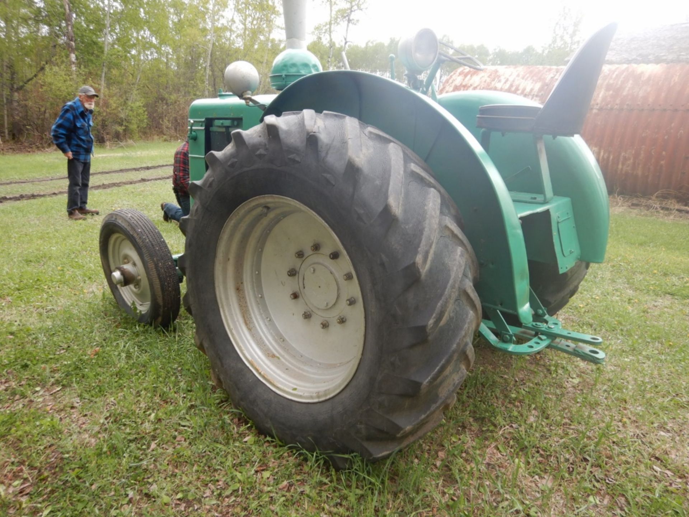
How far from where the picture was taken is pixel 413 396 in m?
1.31

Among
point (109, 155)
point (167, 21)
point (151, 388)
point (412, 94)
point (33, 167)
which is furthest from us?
point (167, 21)

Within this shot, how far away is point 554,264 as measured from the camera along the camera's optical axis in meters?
1.90

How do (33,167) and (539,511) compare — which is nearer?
(539,511)

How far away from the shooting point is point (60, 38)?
18.8 meters

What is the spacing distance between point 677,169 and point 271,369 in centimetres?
834

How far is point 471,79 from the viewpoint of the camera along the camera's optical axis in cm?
902

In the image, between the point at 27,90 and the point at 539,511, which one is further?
the point at 27,90

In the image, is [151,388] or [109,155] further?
[109,155]

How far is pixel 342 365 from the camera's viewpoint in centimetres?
176

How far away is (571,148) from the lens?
207 cm

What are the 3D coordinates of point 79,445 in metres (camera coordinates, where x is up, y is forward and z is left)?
(-0.73, 1.75, 1.04)

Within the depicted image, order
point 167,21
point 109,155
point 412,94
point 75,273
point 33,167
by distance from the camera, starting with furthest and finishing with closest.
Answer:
point 167,21 → point 109,155 → point 33,167 → point 75,273 → point 412,94

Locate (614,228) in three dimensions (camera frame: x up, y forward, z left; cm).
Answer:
(41, 610, -370)

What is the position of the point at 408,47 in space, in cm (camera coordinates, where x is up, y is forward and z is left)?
(81, 171, -25)

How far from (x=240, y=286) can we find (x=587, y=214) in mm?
1611

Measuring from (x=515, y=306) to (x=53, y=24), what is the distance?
77.3 feet

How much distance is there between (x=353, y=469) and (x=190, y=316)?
1667mm

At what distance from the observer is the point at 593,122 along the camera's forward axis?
811cm

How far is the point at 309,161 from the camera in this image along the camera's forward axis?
1407 millimetres

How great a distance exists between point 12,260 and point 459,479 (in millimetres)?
4159

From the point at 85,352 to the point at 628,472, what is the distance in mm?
2620

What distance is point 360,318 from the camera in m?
1.74
